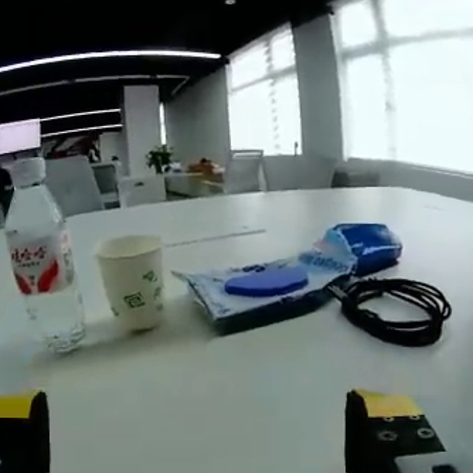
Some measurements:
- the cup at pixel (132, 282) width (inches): 2.2
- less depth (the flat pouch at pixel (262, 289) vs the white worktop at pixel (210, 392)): white worktop
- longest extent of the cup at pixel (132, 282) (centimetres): 10.1
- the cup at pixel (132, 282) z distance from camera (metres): 0.264
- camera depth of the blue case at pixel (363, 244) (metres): 0.425
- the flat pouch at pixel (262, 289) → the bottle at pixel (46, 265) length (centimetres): 21.9
